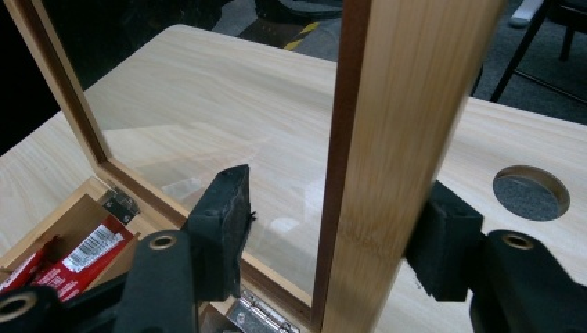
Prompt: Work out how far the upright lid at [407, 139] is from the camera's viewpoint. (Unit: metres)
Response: 0.048 meters.

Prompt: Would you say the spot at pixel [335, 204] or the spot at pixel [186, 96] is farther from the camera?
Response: The spot at pixel [186, 96].

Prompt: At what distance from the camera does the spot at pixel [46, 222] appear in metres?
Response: 0.216 meters.

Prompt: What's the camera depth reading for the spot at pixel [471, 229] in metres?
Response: 0.069 meters.

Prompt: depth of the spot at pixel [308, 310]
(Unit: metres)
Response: 0.134 meters.

